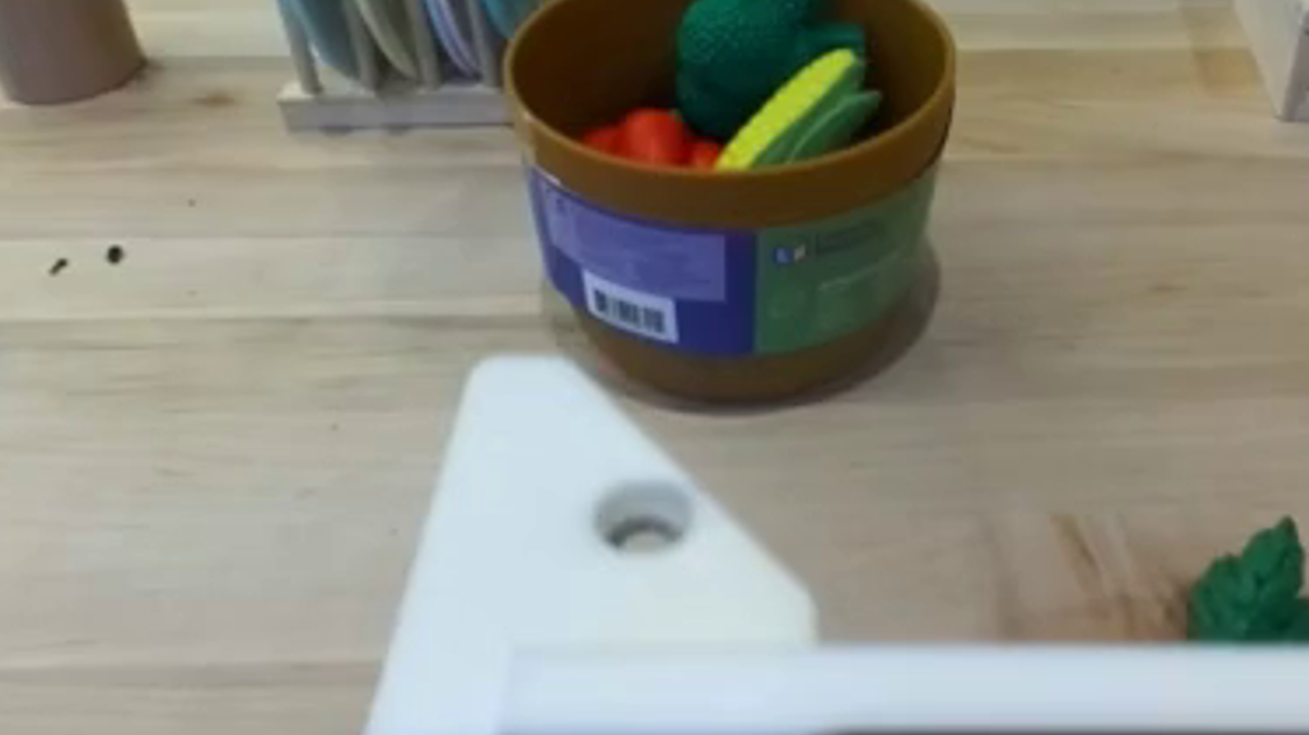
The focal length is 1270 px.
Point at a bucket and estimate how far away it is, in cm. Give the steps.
Location: (736, 229)
Opposite edges: (526, 180), (936, 180)
Span in the image = 936 - 526 = 410 px
True span: about 12.2 cm
Distance from the camera = focal length * true span / span in the image = 1270 * 12.2 / 410 = 37.8 cm
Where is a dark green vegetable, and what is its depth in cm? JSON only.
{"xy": [1254, 589], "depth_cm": 31.8}
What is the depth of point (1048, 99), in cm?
56.0
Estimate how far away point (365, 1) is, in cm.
49.5
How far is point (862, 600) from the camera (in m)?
0.347
